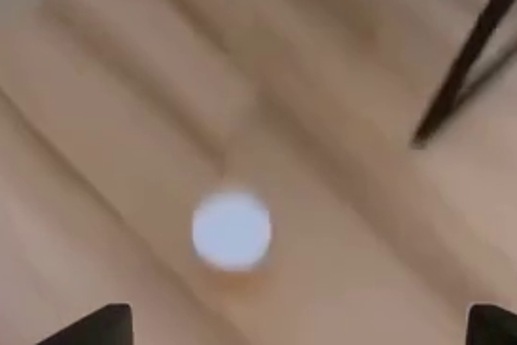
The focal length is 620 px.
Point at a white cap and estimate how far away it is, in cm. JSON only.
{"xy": [230, 226], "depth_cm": 34.4}
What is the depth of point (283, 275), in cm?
40.7
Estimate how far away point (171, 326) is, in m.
0.396
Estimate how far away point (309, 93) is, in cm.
45.0
